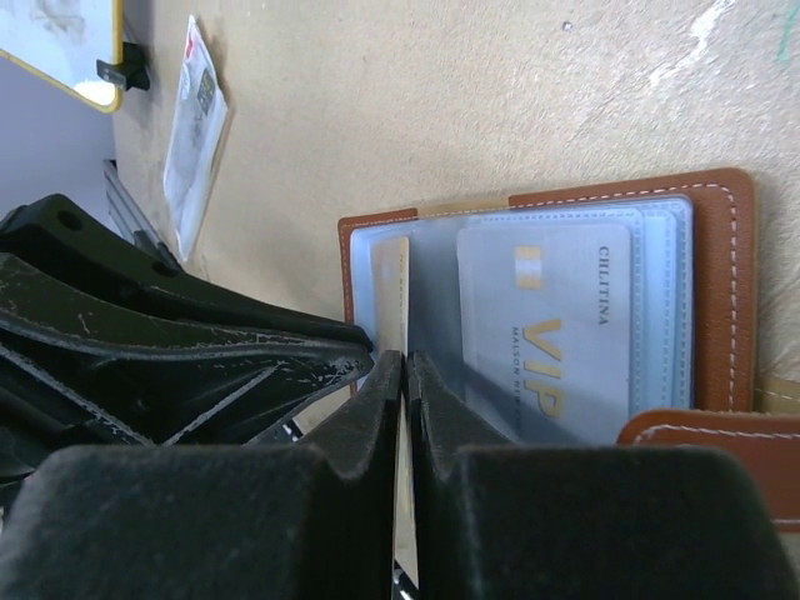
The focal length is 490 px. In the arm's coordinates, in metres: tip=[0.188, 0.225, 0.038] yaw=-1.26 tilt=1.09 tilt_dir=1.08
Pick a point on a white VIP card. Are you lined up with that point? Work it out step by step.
White VIP card: at (545, 288)
Going straight down, the gripper lands at: (471, 343)
Gap right in the picture: about 0.041 m
Gap up in the picture: about 0.026 m
Picture right, in the arm's axes = (cos(yaw), sin(yaw)) = (cos(-1.26), sin(-1.26)) = (0.306, -0.952)
Picture up, in the arm's axes = (-sin(yaw), cos(yaw)) = (0.952, 0.306)
Move = gap right * picture right + gap up * picture up = 0.041 * (0.306, -0.952) + 0.026 * (0.952, 0.306) = (0.037, -0.031) m
Goal = tip + move = (0.188, 0.225) + (0.037, -0.031) = (0.225, 0.194) m
Length of the move = sqrt(0.037^2 + (-0.031)^2) = 0.048 m
Lined up (within 0.02 m)? 0.048 >= 0.02, so no
